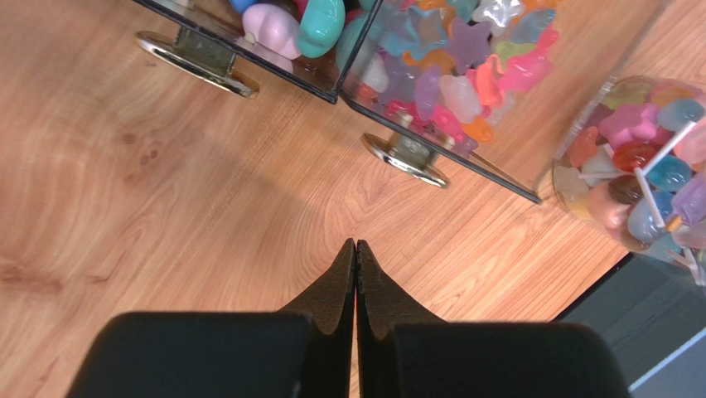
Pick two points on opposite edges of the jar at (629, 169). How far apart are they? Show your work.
Physical size ≈ 8.7 cm
Endpoints: (629, 79), (629, 249)
Size in pixels = 249 - 79 = 170 px
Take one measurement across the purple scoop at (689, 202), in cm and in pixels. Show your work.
Physical size ≈ 1.8 cm
Endpoints: (689, 182), (689, 225)
Size in pixels = 225 - 182 = 43 px
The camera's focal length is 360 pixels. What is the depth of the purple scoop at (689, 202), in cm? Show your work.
Distance = focal length * physical size / size in pixels = 360 * 1.8 / 43 = 15.1 cm
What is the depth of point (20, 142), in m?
0.15
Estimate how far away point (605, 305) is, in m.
0.26
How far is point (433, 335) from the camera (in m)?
0.03
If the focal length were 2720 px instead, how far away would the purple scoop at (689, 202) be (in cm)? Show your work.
Distance = focal length * physical size / size in pixels = 2720 * 1.8 / 43 = 113.9 cm
